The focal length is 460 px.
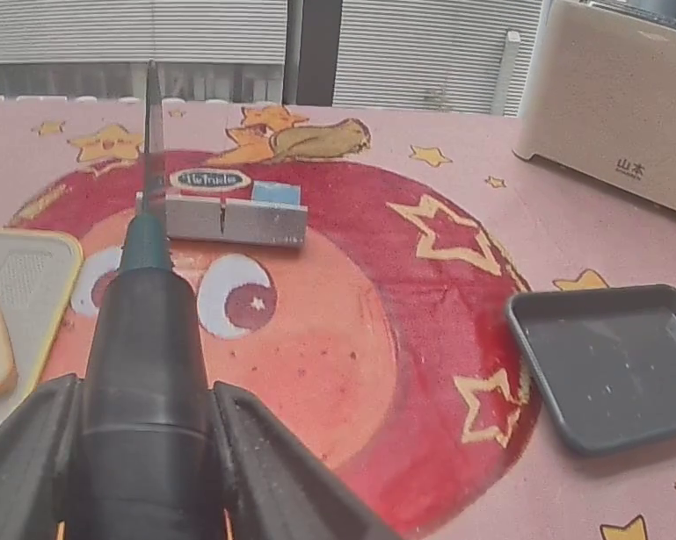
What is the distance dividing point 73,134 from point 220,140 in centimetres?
15.1

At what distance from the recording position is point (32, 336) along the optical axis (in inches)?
8.28

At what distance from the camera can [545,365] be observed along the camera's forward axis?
0.265 m

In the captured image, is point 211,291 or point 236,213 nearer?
point 211,291

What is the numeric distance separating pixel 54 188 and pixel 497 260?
0.343 m

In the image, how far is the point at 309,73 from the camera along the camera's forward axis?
747mm

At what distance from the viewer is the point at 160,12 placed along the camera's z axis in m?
0.764

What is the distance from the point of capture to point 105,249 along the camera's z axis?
27.8 cm

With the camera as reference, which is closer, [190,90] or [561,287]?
[561,287]

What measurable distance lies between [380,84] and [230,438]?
3.071 feet

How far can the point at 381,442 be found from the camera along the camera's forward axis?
225 millimetres

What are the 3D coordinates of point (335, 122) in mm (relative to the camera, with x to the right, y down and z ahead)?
(2, -154, 485)

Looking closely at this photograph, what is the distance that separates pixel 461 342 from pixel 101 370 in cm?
23.8

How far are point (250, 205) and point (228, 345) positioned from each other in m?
0.098

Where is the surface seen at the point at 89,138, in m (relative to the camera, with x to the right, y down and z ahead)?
(-0.237, -0.124, 0.386)

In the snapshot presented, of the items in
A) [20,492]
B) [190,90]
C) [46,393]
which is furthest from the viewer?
[190,90]

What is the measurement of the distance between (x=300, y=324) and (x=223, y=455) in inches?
7.58

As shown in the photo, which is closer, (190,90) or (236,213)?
(236,213)

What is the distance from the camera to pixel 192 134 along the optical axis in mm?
420

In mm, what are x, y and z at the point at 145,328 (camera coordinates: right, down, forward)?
(-33, 12, 77)

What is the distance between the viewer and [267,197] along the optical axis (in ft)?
1.166

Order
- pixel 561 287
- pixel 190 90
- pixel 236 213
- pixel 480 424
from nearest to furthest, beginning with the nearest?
pixel 480 424 < pixel 236 213 < pixel 561 287 < pixel 190 90

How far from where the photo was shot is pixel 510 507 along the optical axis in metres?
0.211
